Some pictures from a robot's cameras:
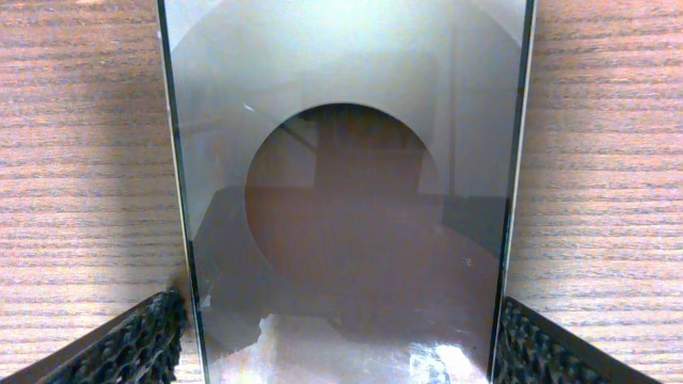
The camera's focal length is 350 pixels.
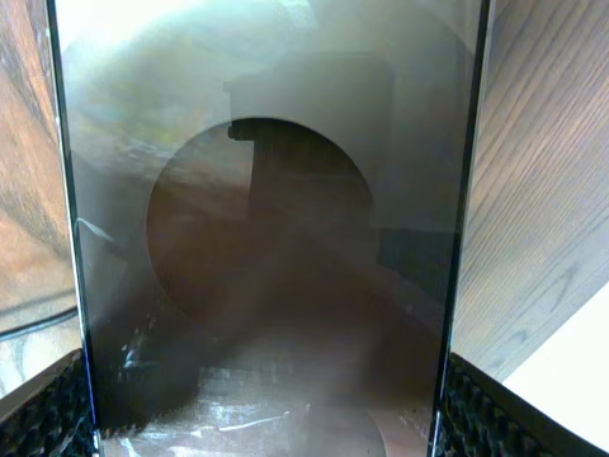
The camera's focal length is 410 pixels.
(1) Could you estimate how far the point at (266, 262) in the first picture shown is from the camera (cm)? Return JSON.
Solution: {"estimate_cm": 9}
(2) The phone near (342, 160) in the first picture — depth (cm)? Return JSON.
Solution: {"estimate_cm": 8}
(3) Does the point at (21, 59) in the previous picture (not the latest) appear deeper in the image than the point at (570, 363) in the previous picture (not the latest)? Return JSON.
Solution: {"estimate": true}
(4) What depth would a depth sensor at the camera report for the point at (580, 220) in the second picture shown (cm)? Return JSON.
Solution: {"estimate_cm": 37}
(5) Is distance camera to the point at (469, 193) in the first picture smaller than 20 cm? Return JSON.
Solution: {"estimate": true}
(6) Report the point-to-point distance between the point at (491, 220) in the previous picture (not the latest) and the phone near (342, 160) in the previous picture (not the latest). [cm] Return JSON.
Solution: {"estimate_cm": 4}
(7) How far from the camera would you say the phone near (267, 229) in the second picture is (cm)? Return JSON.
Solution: {"estimate_cm": 9}
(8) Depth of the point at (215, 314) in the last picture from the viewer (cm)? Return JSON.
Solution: {"estimate_cm": 9}
